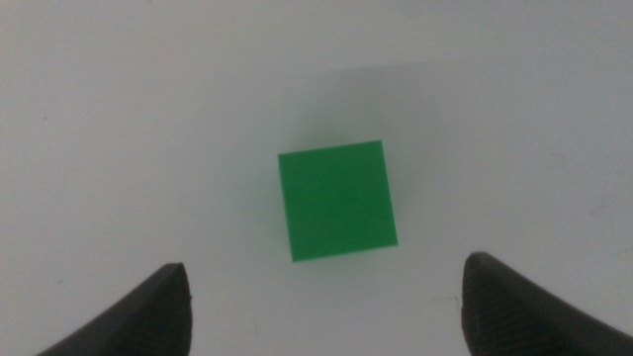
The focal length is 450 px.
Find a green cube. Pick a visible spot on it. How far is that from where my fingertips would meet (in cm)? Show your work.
Where the fingertips would meet: at (335, 287), depth ≈ 11.9 cm
Green cube: at (334, 186), depth ≈ 20.2 cm
Ahead = object depth − fingertip depth = 20.2 − 11.9 = 8.3 cm
Right of the fingertips ≈ 0.2 cm
Down from the fingertips ≈ -2.6 cm
Distance = √(ahead² + right² + down²) = √(8.3² + 0.2² + (-2.6)²) = 8.7 cm
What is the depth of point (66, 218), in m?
0.24
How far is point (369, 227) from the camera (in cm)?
20.3
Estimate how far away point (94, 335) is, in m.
0.08
